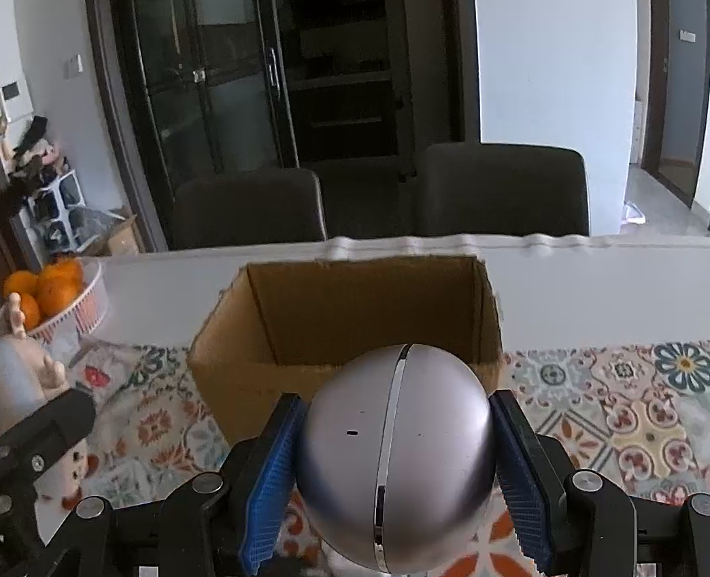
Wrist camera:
the open cardboard box at pixel 348,329 distance from lens (centimetres) ... 42.0
measured distance the open cardboard box at pixel 348,329 to the spot at pixel 664,86 (centimetres) ... 380.3
the spot at pixel 98,15 distance from lens (centimetres) ... 127.6
